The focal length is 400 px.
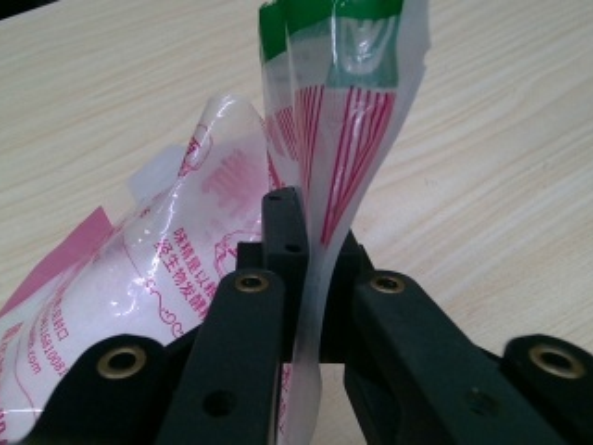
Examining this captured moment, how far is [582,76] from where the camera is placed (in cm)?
25.0

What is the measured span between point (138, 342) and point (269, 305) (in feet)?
0.073

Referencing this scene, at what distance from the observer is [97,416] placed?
4.8cm

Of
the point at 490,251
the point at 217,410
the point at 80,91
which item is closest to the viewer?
the point at 217,410

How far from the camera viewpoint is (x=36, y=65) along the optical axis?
0.298 m

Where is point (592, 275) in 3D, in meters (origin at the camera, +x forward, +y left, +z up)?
(0.176, -0.123, -0.022)

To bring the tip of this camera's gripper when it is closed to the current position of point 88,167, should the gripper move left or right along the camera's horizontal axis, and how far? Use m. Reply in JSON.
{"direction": "left", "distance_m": 0.125}

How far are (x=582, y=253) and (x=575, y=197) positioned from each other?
0.104ft

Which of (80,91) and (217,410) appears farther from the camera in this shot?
(80,91)

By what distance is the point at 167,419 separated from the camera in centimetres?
4.7

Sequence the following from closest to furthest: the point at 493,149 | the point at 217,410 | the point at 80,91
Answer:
the point at 217,410 < the point at 493,149 < the point at 80,91

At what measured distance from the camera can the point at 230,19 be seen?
0.317 metres

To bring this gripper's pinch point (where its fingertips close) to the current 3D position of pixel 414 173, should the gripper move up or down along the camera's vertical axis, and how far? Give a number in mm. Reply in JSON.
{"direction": "up", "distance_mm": 33}

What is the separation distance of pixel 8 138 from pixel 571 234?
32.4cm

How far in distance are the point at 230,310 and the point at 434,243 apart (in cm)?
14.2

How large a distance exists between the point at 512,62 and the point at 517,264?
151mm

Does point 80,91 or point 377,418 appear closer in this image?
point 377,418

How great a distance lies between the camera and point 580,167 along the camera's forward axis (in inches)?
8.26

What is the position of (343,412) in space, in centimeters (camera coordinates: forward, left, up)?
(14.9, -1.7, -7.0)

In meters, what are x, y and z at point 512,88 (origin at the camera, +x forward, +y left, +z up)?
(0.248, -0.128, 0.080)

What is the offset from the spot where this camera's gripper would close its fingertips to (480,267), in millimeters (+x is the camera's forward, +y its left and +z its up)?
(66, -78, -12)

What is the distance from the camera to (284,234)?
0.297ft

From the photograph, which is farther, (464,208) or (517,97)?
(517,97)

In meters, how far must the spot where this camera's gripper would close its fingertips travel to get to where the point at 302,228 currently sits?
0.022

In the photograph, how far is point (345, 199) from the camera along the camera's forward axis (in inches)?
3.28

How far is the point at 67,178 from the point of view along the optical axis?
0.225 m
